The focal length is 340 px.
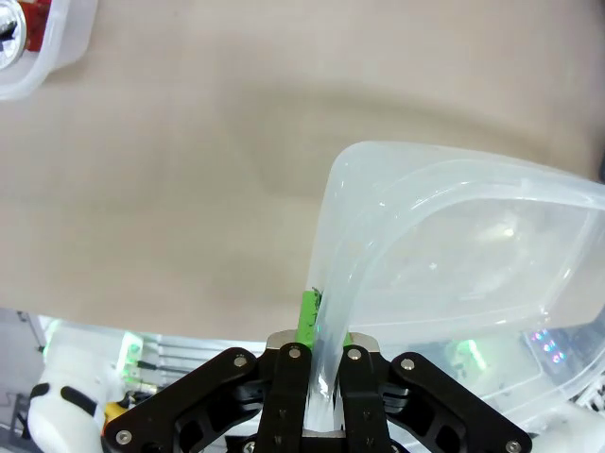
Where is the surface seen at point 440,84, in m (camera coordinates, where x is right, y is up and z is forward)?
(0.128, 0.138, 0.284)

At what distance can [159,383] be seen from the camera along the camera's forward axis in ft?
1.762

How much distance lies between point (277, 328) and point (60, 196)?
27.8cm

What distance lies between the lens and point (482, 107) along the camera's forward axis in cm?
29.9

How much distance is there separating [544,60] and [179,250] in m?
0.448

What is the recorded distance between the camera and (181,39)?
234mm

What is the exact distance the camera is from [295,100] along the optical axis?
27.4 centimetres

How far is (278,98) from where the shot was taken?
0.890 ft

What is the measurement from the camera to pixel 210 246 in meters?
0.325

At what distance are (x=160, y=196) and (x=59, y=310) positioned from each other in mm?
211

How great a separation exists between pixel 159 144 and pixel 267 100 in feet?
0.329

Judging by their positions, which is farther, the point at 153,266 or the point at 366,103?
the point at 153,266

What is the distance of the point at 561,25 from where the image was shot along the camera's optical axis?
26.0 centimetres

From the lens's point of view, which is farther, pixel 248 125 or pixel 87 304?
pixel 87 304

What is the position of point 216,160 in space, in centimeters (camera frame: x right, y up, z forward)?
(-7.6, 6.1, 28.8)

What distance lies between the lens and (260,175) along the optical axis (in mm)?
300

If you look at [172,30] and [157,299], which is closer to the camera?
[172,30]

